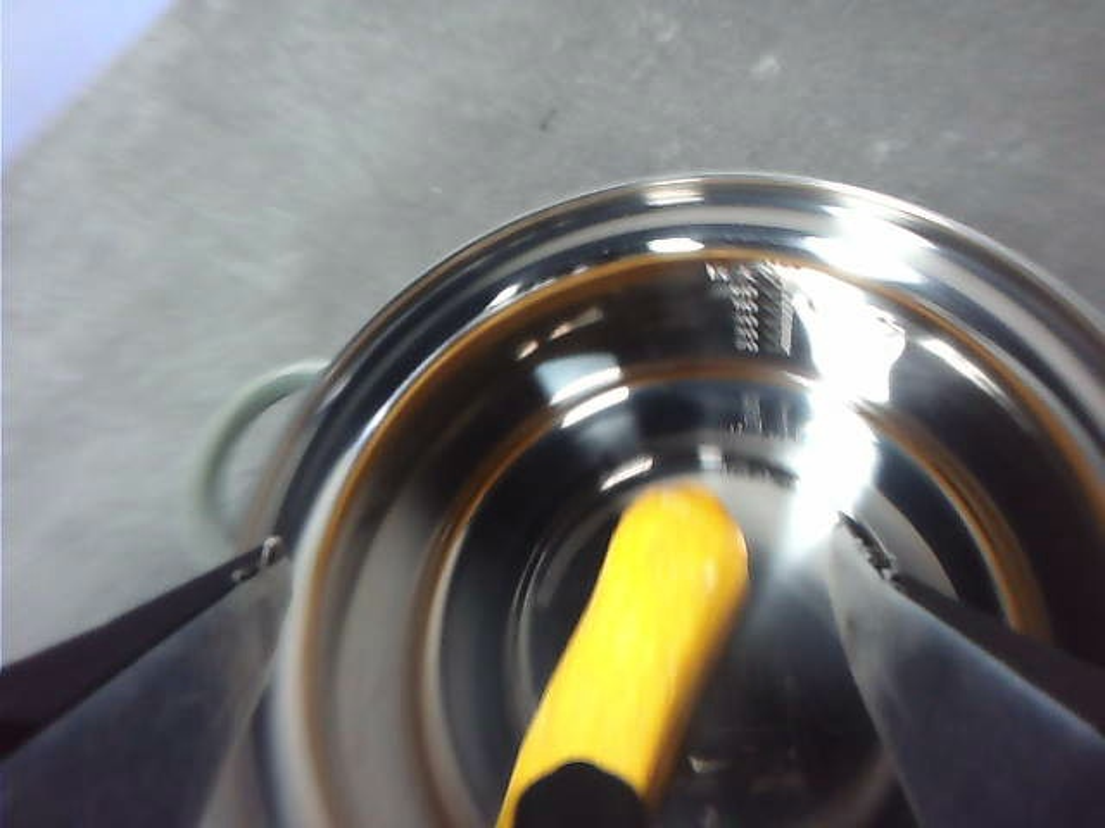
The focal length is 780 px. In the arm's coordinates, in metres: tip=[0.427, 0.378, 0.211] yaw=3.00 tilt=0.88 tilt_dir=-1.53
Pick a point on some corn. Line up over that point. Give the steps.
Corn: pixel (636, 652)
Going straight down, the gripper lands at: (634, 666)
Gap right in the picture ≈ 0.000 m
Gap up in the picture ≈ 0.004 m
Picture right, in the arm's axes = (cos(yaw), sin(yaw)) = (cos(3.00), sin(3.00)) = (-0.990, 0.141)
Picture up, in the arm's axes = (-sin(yaw), cos(yaw)) = (-0.141, -0.990)
Move = gap right × picture right + gap up × picture up = 0.000 × (-0.990, 0.141) + 0.004 × (-0.141, -0.990) = (-0.001, -0.004) m
Target = tip + move = (0.427, 0.378) + (-0.001, -0.004) = (0.426, 0.374) m
Length of the move = √((-0.001)² + (-0.004)²) = 0.004 m
Lined up to begin with (within 0.02 m)? 0.004 < 0.02, so yes
